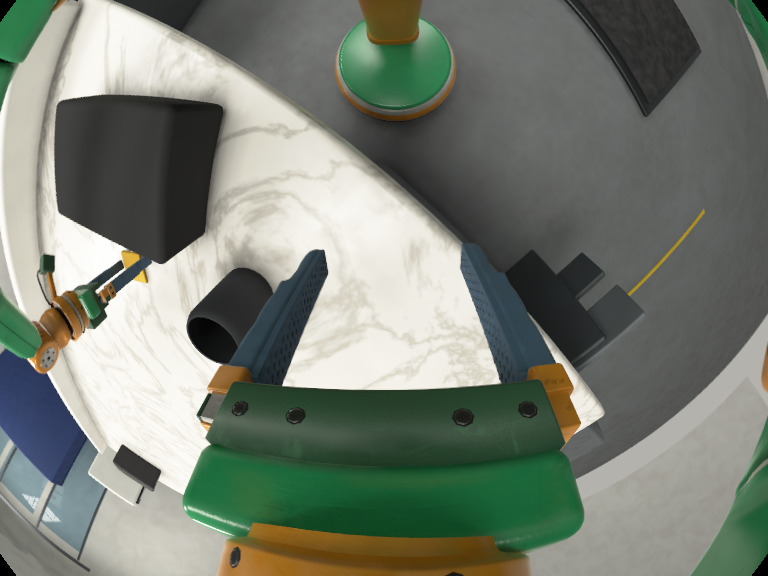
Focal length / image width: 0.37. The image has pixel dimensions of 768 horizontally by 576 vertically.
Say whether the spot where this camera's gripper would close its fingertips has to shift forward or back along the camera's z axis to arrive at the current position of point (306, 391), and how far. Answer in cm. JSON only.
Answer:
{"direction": "back", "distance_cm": 10.4}

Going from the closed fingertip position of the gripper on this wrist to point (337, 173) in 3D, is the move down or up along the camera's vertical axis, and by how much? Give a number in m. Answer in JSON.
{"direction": "up", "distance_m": 0.109}

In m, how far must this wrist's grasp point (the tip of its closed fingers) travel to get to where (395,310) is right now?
0.224

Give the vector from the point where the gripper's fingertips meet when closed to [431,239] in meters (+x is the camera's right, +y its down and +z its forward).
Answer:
(0.051, -0.040, 0.161)

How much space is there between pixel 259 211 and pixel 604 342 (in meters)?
0.818

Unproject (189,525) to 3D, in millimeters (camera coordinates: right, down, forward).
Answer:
(-3332, 4069, 2738)

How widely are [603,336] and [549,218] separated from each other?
694 millimetres

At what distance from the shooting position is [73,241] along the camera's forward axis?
344mm

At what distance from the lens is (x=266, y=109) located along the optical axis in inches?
9.92

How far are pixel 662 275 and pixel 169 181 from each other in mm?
2220

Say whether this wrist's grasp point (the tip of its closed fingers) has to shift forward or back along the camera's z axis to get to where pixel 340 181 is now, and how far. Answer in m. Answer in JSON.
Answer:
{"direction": "forward", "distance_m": 0.130}

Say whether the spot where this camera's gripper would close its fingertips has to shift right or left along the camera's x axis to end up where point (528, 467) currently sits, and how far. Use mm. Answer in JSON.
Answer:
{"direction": "right", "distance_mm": 22}

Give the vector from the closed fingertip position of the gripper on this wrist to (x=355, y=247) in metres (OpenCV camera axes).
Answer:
(-0.040, -0.031, 0.172)

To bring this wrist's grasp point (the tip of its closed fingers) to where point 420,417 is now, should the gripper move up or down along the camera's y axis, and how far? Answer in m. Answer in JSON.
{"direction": "down", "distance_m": 0.045}

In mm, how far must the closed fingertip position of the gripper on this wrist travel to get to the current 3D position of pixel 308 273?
53

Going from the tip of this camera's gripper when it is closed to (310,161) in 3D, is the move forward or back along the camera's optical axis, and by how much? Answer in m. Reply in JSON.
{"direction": "forward", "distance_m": 0.118}

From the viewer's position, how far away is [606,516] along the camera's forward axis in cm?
336.0

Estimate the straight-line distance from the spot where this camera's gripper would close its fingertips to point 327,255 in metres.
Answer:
0.196

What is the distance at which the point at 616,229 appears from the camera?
1.072 metres

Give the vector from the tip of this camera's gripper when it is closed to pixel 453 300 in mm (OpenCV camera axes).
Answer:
(88, 35, 205)
